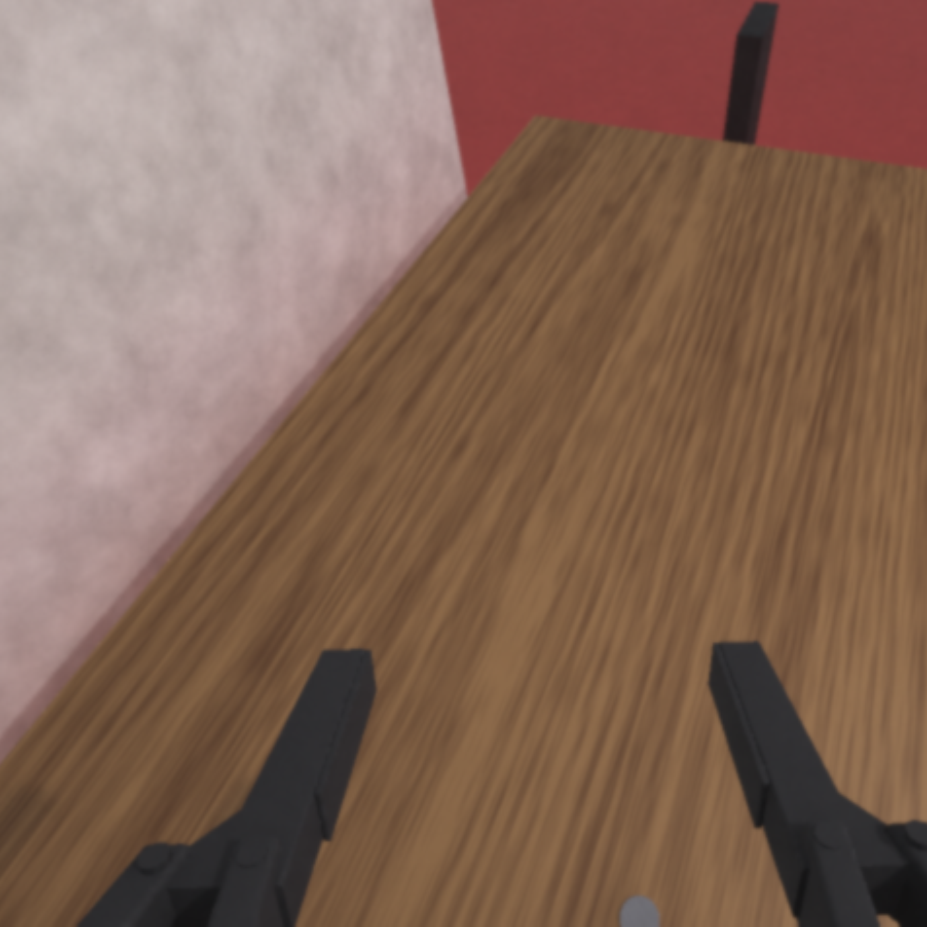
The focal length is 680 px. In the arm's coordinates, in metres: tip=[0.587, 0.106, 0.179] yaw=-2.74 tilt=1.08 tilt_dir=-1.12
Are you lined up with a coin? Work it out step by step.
Coin: at (639, 912)
Spot straight below the gripper: (581, 846)
Offset right in the image ≈ 0.028 m
Offset up in the image ≈ -0.031 m
Image right, in the arm's axes = (cos(yaw), sin(yaw)) = (cos(-2.74), sin(-2.74)) = (-0.920, -0.391)
Image up, in the arm's axes = (-sin(yaw), cos(yaw)) = (0.391, -0.920)
Move = offset right * image right + offset up * image up = 0.028 * (-0.920, -0.391) + (-0.031) * (0.391, -0.920) = (-0.038, 0.018) m
New position = tip + move = (0.587, 0.106) + (-0.038, 0.018) = (0.549, 0.124) m
Distance to move = sqrt((-0.038)^2 + 0.018^2) = 0.042 m
Lined up (within 0.02 m)? 0.042 >= 0.02, so no
